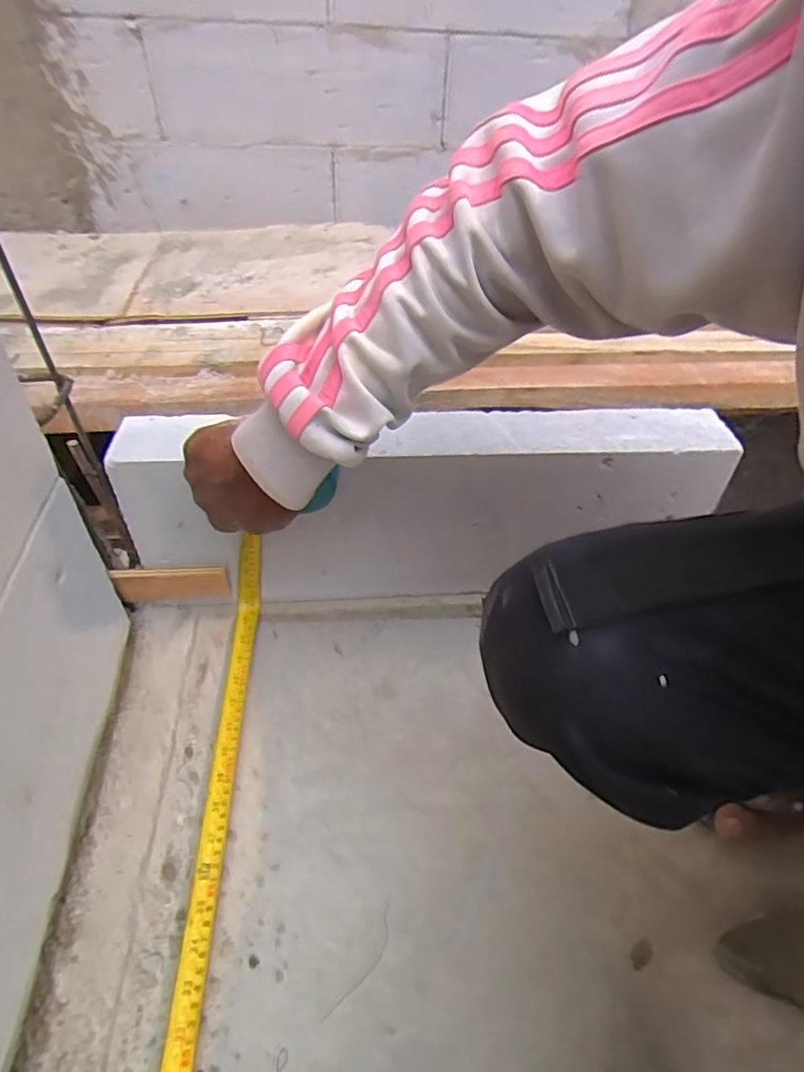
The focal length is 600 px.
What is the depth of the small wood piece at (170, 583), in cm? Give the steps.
Opposite edges: (115, 588), (230, 584)
Real span ≈ 12.1 cm
Span in the image = √((230 − 115)² + (588 − 584)²) = 115 px
Depth = focal length × real span / span in the image = 600 × 12.1 / 115 = 63.1 cm
